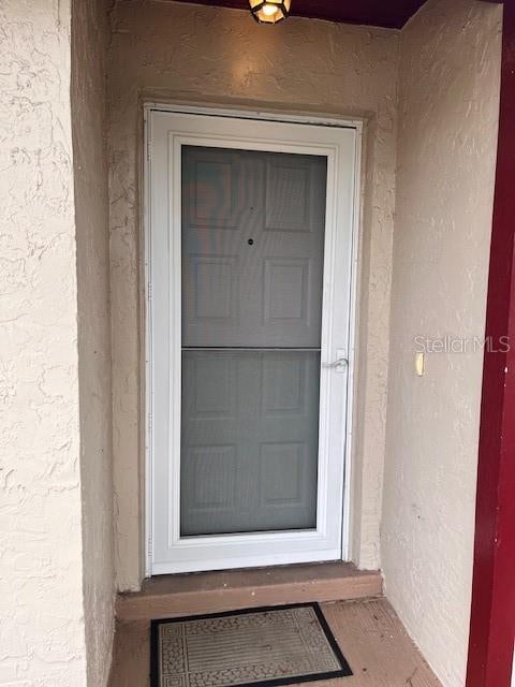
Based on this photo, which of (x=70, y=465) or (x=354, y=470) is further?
(x=354, y=470)

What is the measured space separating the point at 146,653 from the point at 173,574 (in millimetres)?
341

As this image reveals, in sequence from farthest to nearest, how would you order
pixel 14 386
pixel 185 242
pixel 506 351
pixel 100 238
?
1. pixel 185 242
2. pixel 100 238
3. pixel 506 351
4. pixel 14 386

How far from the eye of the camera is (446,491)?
1613 millimetres

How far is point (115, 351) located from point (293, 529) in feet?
3.82

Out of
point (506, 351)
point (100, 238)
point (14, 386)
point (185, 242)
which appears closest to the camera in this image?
point (14, 386)

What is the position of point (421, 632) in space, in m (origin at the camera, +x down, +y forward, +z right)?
(1.11, 1.77, 0.63)

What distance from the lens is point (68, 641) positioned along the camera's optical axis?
1187mm

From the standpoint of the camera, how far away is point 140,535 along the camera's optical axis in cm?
196

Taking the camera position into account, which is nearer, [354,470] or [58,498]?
[58,498]

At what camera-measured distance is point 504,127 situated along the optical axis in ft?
4.27

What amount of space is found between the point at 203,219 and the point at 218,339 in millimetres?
518

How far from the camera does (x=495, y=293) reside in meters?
1.34

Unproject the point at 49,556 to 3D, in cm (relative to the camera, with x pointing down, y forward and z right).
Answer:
(53, 116, -52)

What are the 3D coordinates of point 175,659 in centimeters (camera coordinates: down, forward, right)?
(118, 172, -31)

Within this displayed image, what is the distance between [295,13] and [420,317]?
1297 mm

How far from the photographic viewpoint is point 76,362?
3.73 ft

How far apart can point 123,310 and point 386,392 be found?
1.18 meters

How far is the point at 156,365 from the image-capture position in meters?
1.97

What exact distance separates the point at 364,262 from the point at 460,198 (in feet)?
1.88

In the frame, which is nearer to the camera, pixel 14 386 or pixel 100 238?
pixel 14 386

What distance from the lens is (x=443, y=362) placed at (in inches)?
63.9

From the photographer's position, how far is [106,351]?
170 centimetres
